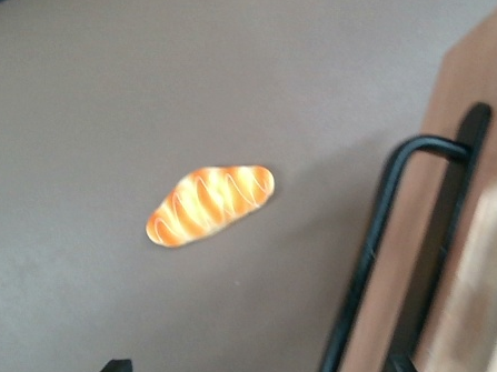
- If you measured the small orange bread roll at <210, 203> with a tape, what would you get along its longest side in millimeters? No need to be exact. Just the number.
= 132
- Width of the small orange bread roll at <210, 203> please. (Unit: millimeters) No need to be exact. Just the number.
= 61
